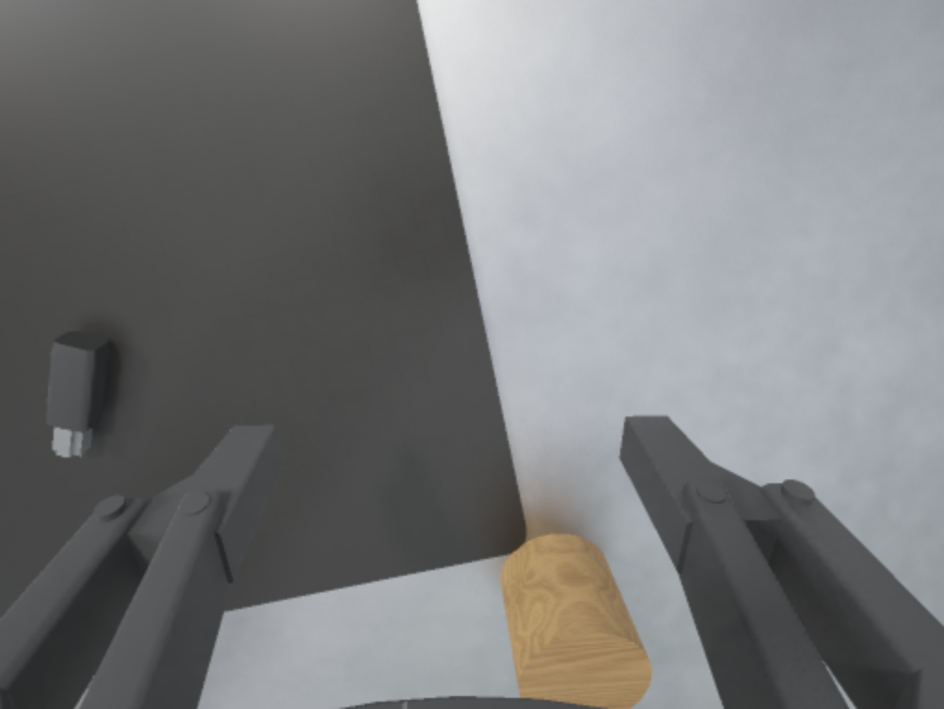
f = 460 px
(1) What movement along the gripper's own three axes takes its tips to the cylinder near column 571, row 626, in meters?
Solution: Right by 0.053m, down by 0.135m, forward by 0.045m.
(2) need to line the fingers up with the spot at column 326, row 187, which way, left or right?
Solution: Left.
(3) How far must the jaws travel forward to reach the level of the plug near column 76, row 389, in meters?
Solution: 0.076m.
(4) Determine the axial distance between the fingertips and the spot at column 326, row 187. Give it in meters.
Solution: 0.098m.
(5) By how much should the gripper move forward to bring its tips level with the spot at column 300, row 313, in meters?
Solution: 0.094m.
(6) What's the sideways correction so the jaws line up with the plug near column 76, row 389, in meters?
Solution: Left by 0.152m.
